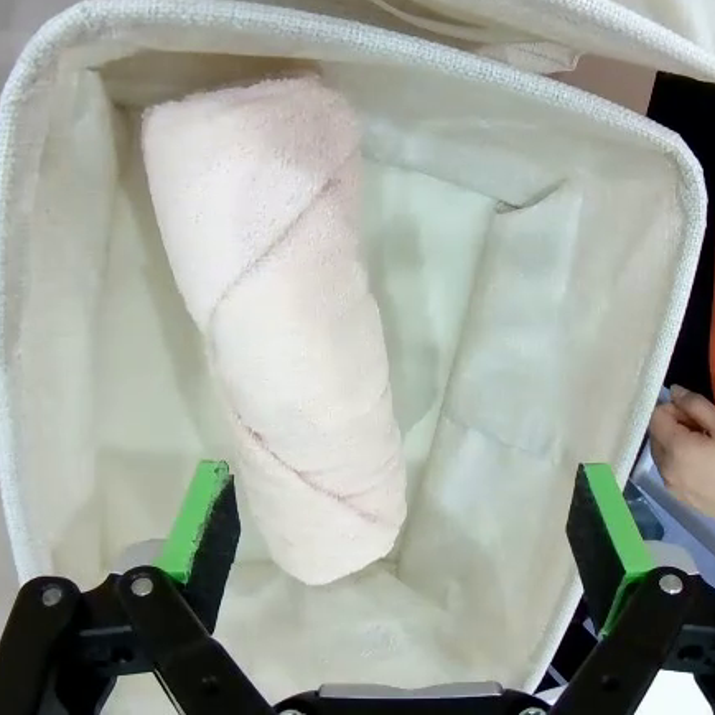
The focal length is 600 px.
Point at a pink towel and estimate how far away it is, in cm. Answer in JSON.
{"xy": [274, 336], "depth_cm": 19.5}
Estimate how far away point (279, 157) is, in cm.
17.4
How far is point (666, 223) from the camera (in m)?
0.203
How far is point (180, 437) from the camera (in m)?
0.274
